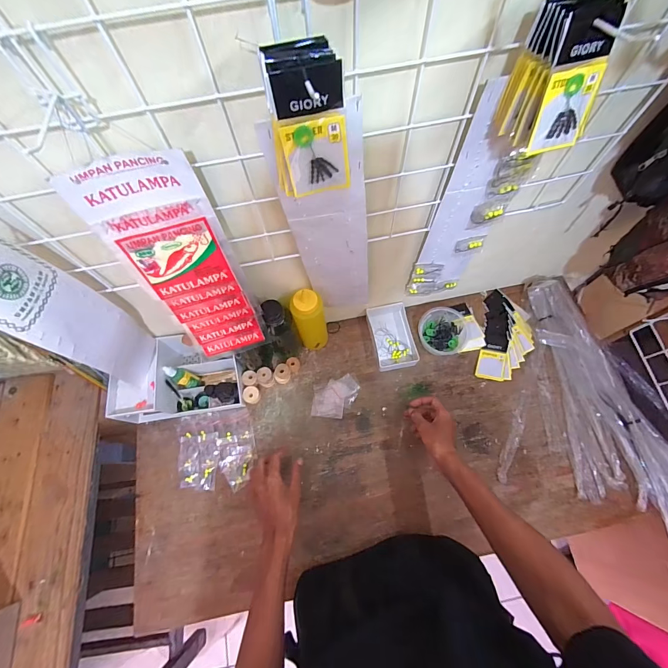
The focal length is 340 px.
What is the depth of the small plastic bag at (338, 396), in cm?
70.7
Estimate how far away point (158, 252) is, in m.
0.435
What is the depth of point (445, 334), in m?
0.698
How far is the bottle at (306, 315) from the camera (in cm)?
66.1
